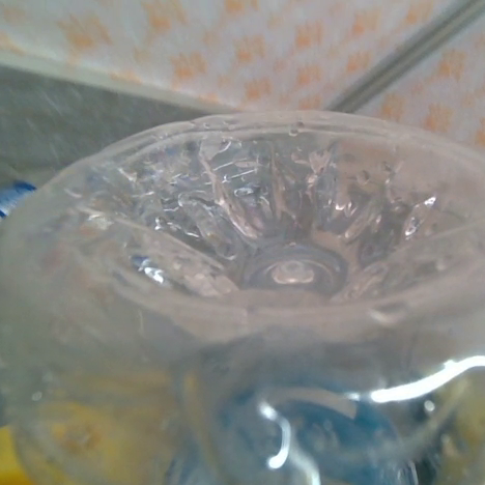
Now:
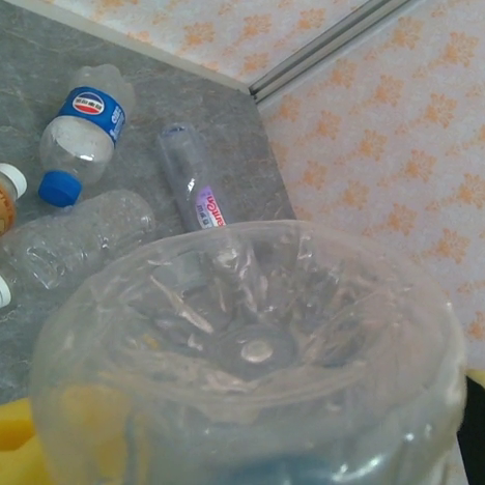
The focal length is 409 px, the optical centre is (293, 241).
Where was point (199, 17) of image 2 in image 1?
[257, 73]
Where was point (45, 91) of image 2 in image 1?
hidden
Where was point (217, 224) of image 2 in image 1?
hidden
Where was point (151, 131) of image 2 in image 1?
hidden
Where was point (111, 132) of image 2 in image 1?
hidden
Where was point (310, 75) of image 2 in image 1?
[360, 109]
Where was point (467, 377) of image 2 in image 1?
on the gripper
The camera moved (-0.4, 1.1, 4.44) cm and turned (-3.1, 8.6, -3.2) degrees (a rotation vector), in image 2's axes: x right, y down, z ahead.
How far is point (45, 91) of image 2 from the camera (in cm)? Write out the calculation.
Match in image 1: hidden, so can't triangulate
Estimated depth ≈ 40.6 cm
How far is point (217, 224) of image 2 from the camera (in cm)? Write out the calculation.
Match in image 1: hidden, so can't triangulate
Estimated depth ≈ 47.1 cm
